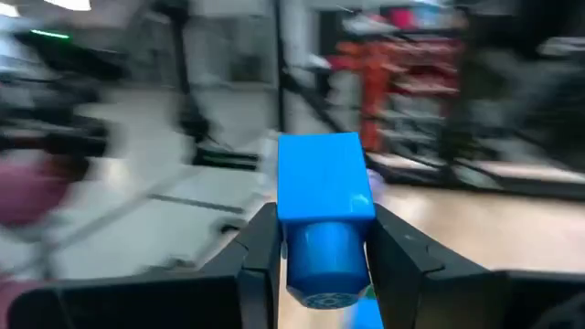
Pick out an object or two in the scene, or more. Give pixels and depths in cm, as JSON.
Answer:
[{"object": "blue block", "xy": [322, 215], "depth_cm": 9.0}]

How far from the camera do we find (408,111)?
7.389ft

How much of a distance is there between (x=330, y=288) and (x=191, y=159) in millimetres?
751

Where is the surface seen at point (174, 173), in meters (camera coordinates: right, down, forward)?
(-1.163, 0.070, 2.855)

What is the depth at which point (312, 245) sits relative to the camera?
87mm

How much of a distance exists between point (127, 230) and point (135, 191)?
62.1cm

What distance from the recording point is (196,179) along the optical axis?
8.751ft

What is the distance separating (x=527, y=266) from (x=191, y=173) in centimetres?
275.3

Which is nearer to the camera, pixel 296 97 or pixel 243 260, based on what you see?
pixel 243 260

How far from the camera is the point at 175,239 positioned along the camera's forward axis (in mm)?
1882

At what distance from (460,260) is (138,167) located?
3337 millimetres

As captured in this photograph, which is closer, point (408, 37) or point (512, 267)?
point (512, 267)

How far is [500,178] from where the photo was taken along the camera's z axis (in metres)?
0.603

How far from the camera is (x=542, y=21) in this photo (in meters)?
0.250

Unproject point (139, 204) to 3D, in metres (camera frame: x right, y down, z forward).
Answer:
(-1.218, 0.302, 2.310)

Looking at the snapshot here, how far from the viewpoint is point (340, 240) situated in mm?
88

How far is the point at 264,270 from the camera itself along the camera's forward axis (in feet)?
0.215

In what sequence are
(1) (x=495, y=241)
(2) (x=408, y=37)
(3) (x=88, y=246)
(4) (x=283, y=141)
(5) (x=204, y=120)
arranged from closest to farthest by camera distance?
1. (4) (x=283, y=141)
2. (1) (x=495, y=241)
3. (5) (x=204, y=120)
4. (3) (x=88, y=246)
5. (2) (x=408, y=37)
